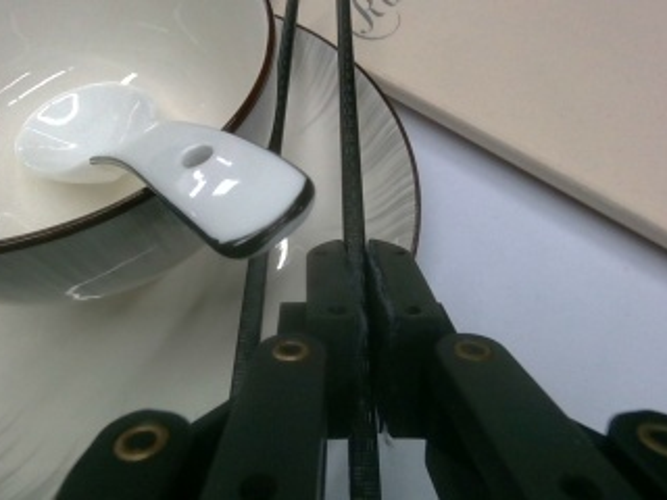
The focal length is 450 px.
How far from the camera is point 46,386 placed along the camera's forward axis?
0.128 meters

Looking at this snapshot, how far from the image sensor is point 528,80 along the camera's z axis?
0.679ft

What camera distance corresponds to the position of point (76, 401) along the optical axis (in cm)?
12.6

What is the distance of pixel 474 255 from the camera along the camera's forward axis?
6.45 inches

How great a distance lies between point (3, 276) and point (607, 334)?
0.558ft

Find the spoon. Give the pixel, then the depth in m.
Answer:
(184,173), 0.071 m

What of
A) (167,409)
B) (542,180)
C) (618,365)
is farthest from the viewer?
(542,180)

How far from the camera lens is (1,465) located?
111 millimetres

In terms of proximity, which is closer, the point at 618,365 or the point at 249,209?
the point at 249,209

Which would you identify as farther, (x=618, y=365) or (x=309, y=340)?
(x=618, y=365)

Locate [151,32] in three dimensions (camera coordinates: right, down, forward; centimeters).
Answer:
(-5.7, -6.8, 13.9)

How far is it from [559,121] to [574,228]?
0.052m

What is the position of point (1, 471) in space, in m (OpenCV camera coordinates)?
(-0.084, 0.056, 0.109)

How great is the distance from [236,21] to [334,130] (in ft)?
0.186

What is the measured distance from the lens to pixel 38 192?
0.133 meters

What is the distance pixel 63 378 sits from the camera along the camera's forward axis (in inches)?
5.09

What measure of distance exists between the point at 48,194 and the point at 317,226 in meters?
0.085

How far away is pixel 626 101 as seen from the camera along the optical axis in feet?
0.671
